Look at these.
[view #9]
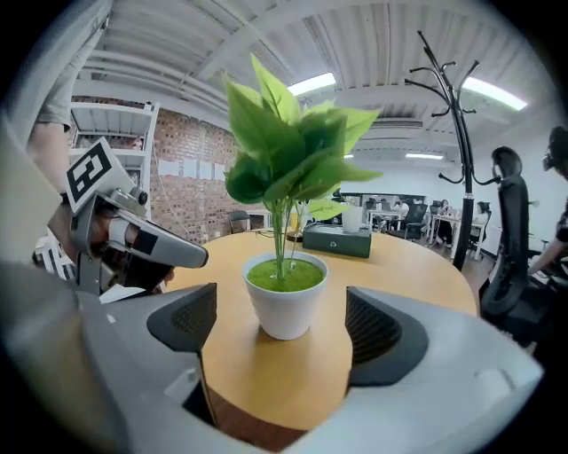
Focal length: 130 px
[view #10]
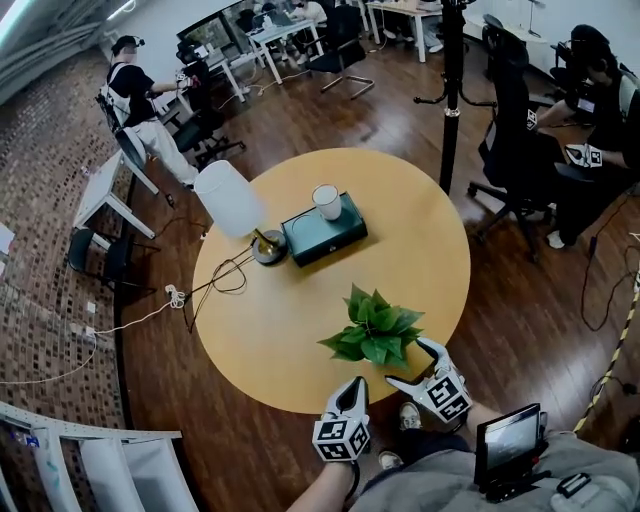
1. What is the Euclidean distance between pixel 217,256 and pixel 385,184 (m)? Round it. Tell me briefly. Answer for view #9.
Somewhere around 5.29 m.
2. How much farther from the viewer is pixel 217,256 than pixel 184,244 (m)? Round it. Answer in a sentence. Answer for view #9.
That's about 0.31 m.
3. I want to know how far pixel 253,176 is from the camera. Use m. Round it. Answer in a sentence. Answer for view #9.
It's 0.14 m away.
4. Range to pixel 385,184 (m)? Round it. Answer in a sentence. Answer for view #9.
Pixel 385,184 sits about 3.89 m away.
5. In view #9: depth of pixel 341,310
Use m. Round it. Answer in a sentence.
Its depth is about 0.20 m.
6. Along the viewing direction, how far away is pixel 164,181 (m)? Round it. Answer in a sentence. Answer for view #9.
The camera is 1.43 m from pixel 164,181.
